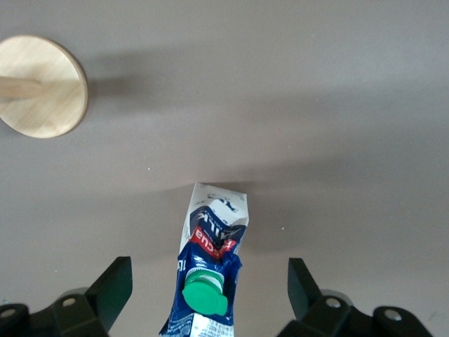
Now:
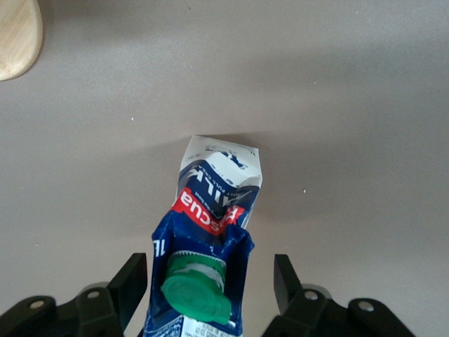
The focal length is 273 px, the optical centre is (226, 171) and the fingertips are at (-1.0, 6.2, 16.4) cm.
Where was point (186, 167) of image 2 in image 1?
[195, 210]
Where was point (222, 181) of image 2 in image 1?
[220, 221]
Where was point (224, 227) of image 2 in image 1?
[223, 253]
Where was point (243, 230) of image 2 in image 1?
[235, 255]
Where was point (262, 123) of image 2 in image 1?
[249, 174]
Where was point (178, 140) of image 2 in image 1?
[184, 186]
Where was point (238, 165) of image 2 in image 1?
[231, 209]
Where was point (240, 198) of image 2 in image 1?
[233, 234]
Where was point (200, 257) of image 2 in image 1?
[208, 272]
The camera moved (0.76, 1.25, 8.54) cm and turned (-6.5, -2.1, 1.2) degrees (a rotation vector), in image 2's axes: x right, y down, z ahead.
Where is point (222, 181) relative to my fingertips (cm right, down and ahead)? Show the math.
Match in image 1: (220, 221)
Lens distortion: small
Without the rotation = (220, 221) rotated by (6.5, 2.1, -1.2) degrees = (231, 190)
Disparity in x = 231 - 222 = 9 px, too small to triangulate
Estimated depth ≈ 19.9 cm
Right of the camera = (x - centre x) * depth / focal length = (222 - 226) * 19.9 / 273 = -0.3 cm
Down from the camera = (y - centre y) * depth / focal length = (181 - 171) * 19.9 / 273 = 0.7 cm
From the fingertips = (right, down, depth) - fingertips = (-0.3, 0.7, 19.9) - (-1.0, 6.2, 16.4) = (0.7, -5.5, 3.5) cm
Would closing now pinch that exact spot? no
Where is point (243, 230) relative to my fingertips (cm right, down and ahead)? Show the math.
Match in image 1: (235, 255)
Lens distortion: small
Without the rotation = (235, 255) rotated by (6.5, 2.1, -1.2) degrees = (246, 222)
Disparity in y = 222 - 230 = -8 px, too small to triangulate
Estimated depth ≈ 14.5 cm
Right of the camera = (x - centre x) * depth / focal length = (243 - 226) * 14.5 / 273 = 0.9 cm
Down from the camera = (y - centre y) * depth / focal length = (230 - 171) * 14.5 / 273 = 3.1 cm
From the fingertips = (right, down, depth) - fingertips = (0.9, 3.1, 14.5) - (-1.0, 6.2, 16.4) = (1.9, -3.1, -1.9) cm
Would closing now pinch that exact spot? no
